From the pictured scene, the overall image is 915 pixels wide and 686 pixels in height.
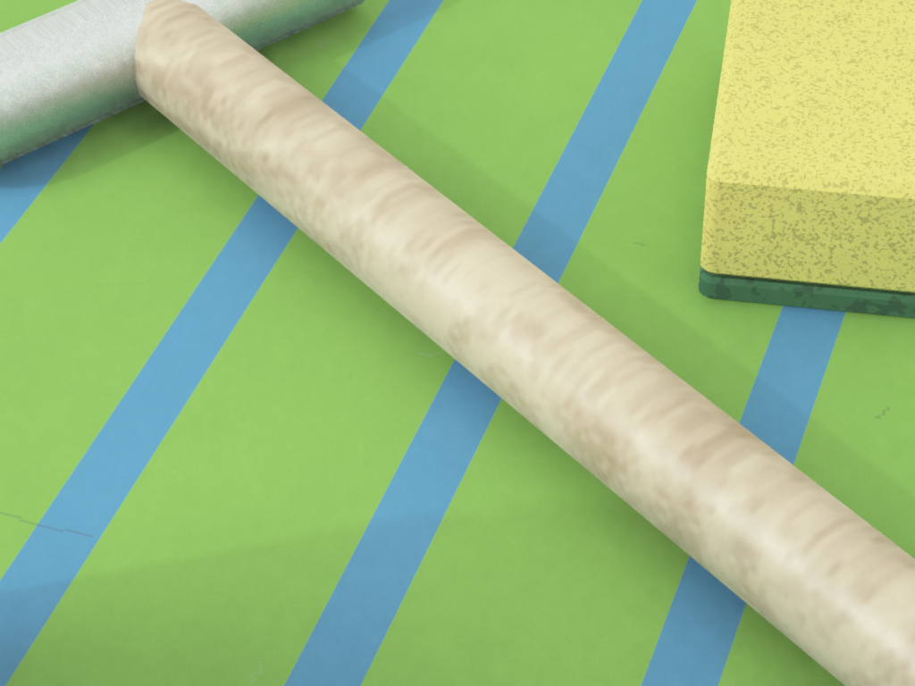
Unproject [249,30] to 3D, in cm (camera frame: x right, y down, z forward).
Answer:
(-4.9, -7.3, 52.7)

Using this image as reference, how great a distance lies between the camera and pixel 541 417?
1.404 ft

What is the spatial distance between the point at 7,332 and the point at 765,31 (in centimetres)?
17.4

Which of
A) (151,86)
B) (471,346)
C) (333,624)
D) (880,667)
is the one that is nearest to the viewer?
(880,667)

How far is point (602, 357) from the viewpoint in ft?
1.385

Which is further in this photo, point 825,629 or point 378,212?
point 378,212

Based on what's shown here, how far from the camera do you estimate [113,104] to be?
0.513 m

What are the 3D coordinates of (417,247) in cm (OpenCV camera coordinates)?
(-0.8, -1.9, 45.0)

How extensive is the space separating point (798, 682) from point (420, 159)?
6.58 inches

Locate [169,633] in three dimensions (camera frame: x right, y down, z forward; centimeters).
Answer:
(-5.2, 5.3, 40.7)

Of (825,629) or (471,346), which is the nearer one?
(825,629)

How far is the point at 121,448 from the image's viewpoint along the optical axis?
44.2cm

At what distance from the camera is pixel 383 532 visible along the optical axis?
1.393ft

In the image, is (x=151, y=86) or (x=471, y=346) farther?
(x=151, y=86)

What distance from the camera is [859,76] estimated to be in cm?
47.4

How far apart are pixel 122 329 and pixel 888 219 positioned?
0.158 meters

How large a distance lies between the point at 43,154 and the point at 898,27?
193 millimetres

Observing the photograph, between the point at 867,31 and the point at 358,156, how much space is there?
114mm

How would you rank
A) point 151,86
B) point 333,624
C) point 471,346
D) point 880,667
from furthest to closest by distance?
point 151,86, point 471,346, point 333,624, point 880,667

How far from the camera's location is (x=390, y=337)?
0.466 metres

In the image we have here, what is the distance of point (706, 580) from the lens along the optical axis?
1.360 ft

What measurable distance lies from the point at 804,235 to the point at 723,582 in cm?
8.7

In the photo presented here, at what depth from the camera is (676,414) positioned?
1.347ft
